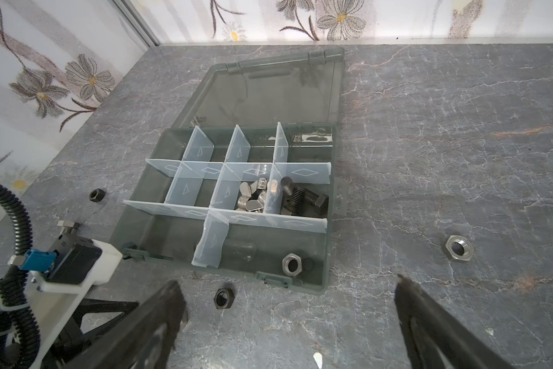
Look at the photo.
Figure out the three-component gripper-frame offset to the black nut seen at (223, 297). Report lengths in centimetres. left by 7.9 cm, then down by 16.7 cm, then forward by 11.3 cm
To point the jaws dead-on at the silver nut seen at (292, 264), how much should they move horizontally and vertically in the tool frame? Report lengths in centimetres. right by 0.8 cm, then down by 12.7 cm
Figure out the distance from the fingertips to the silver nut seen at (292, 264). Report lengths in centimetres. 17.9 cm
